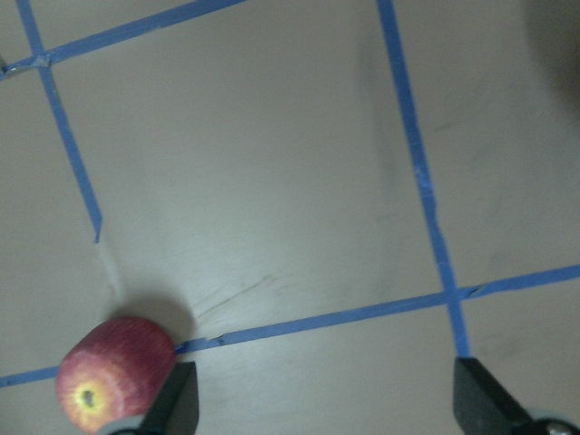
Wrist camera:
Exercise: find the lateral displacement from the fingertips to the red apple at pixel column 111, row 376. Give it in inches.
left 5.2 inches
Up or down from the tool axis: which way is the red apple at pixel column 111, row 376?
down
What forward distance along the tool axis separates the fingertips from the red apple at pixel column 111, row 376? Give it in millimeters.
114 millimeters
